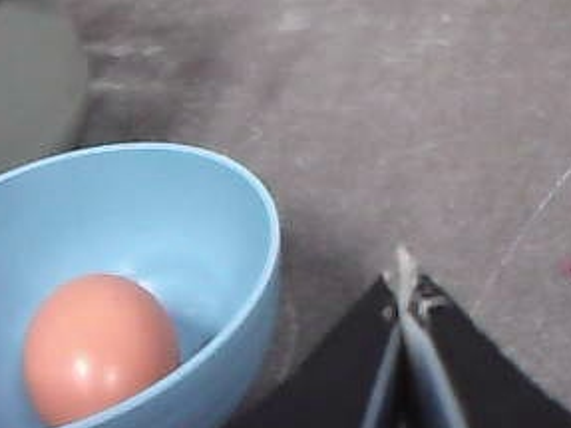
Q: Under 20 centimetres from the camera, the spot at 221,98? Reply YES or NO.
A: NO
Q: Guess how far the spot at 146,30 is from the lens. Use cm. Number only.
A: 50.8
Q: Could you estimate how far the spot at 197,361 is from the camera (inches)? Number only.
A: 8.9
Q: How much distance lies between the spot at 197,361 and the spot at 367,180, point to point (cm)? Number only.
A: 15.3
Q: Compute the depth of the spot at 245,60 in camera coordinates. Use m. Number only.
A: 0.460
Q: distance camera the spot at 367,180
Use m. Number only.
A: 0.361
